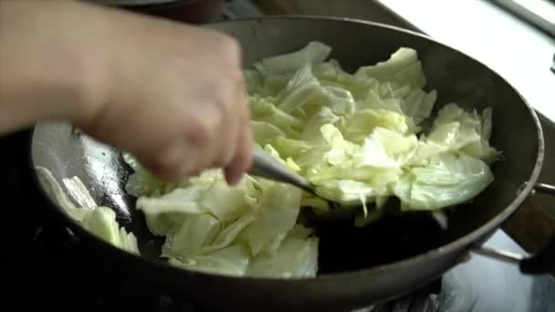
**Question:** Measure the wok rim @ [387, 266] for me, longest side. Report lengths in centimeters. No need to be exact. Tell me briefly.
**Answer:** Probably 28 centimetres.

**Question:** Find the distance between the metal spatula @ [290, 178] and the camera. Report lengths in centimeters. No need to be exact. Tell me briefly.
**Answer:** Somewhere near 74 centimetres.

